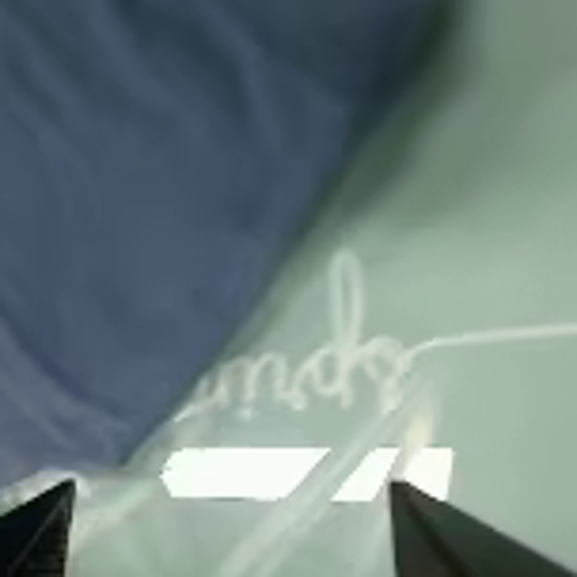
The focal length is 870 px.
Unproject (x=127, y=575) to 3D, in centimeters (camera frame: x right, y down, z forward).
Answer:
(-6.4, 11.4, 33.6)

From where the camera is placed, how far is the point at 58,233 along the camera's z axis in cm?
26.8

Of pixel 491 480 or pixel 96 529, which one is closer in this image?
pixel 491 480

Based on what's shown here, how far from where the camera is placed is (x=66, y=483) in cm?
19.0

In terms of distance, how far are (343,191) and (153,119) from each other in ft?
0.185

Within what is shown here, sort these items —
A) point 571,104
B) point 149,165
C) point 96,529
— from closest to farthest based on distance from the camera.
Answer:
1. point 571,104
2. point 149,165
3. point 96,529

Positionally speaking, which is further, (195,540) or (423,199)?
(195,540)

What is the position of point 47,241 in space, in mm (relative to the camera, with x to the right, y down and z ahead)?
(-76, -15, 272)

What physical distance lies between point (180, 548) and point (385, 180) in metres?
0.172

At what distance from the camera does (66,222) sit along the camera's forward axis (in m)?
0.263

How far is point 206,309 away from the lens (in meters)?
0.248

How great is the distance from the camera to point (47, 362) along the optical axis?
0.991 ft

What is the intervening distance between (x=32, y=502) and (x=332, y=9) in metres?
0.122

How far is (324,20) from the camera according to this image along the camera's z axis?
0.630ft

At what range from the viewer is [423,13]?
181 mm

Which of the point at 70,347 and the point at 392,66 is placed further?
the point at 70,347

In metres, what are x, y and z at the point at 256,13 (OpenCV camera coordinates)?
(-0.007, -0.062, 0.200)

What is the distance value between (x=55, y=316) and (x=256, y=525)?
96mm

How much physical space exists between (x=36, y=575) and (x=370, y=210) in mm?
109

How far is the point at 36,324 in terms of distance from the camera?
0.969 ft

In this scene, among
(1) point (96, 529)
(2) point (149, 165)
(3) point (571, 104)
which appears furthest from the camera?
(1) point (96, 529)

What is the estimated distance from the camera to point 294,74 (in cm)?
20.1

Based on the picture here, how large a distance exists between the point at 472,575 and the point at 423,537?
0.024 meters
